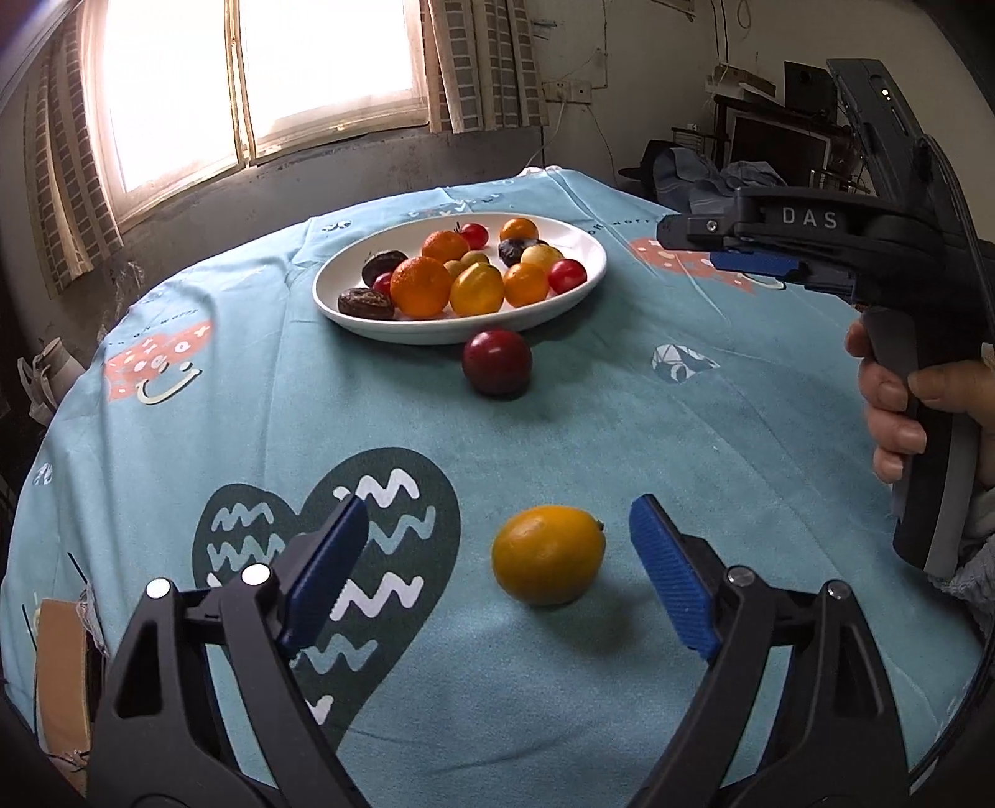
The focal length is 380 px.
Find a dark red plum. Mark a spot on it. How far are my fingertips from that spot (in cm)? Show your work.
Where the fingertips would meet: at (496, 494), depth ≈ 13.1 cm
Dark red plum: at (496, 362), depth ≈ 20.9 cm
Ahead = object depth - fingertip depth = 20.9 - 13.1 = 7.8 cm
Right of the fingertips ≈ 0.0 cm
Down from the fingertips ≈ -5.2 cm
Straight-line distance = √(ahead² + right² + down²) = √(7.8² + 0.0² + (-5.2)²) = 9.4 cm
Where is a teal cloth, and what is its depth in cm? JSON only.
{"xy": [716, 436], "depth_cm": 18.5}
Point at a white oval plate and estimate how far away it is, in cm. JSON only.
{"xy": [435, 330], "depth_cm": 22.6}
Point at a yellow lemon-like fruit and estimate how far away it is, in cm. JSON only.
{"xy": [549, 555], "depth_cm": 11.9}
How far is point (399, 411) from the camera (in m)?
0.219
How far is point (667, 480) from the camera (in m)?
0.169
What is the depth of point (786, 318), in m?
0.265
